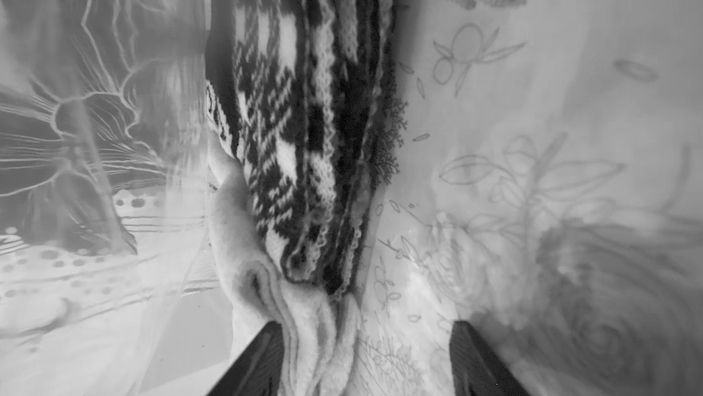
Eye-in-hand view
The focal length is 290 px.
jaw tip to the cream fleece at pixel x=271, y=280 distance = 5.8cm
